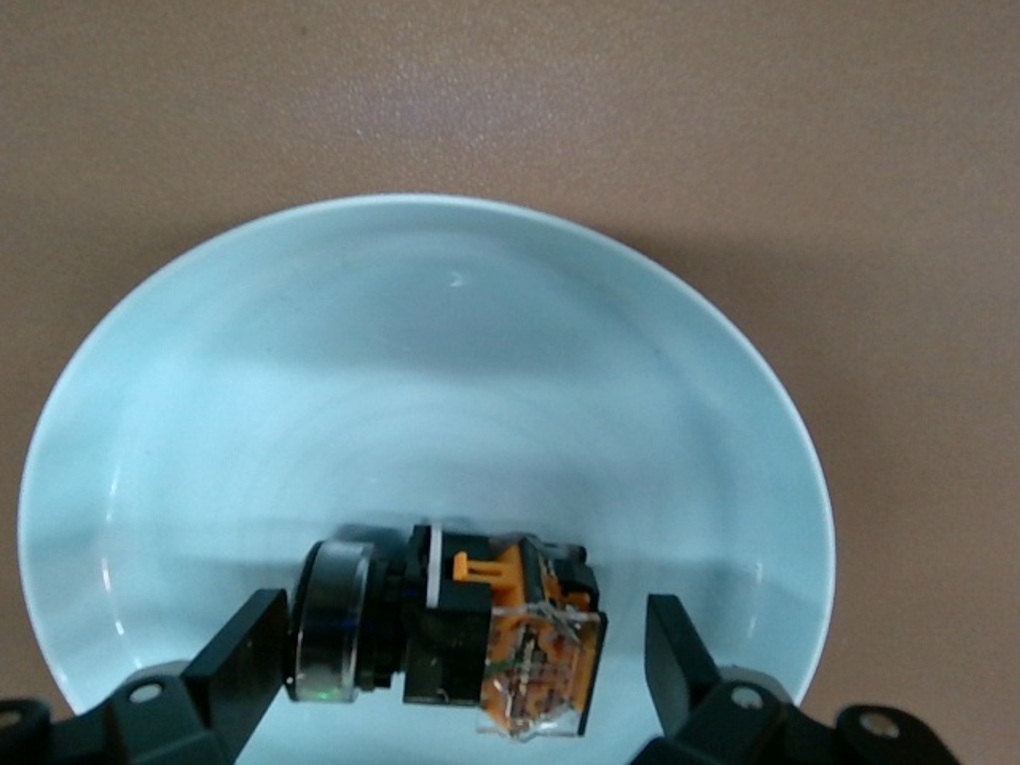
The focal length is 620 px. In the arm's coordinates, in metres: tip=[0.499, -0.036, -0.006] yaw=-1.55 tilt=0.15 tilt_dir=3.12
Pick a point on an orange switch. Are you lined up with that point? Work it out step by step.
Orange switch: pixel (478, 628)
Spot straight below the gripper: (473, 609)
Error right in the picture ≈ 0.003 m
Error up in the picture ≈ 0.017 m (as if seen from straight overhead; perspective puts the point's pixel below the landing spot)
Picture right, in the arm's axes = (cos(yaw), sin(yaw)) = (cos(-1.55), sin(-1.55)) = (0.021, -1.000)
Picture up, in the arm's axes = (-sin(yaw), cos(yaw)) = (1.000, 0.021)
Move = error right × picture right + error up × picture up = 0.003 × (0.021, -1.000) + 0.017 × (1.000, 0.021) = (0.017, -0.003) m
New position = tip + move = (0.499, -0.036) + (0.017, -0.003) = (0.516, -0.039) m
Distance to move = √(0.017² + (-0.003)²) = 0.017 m
Lined up (within 0.02 m)? 0.017 < 0.02, so yes
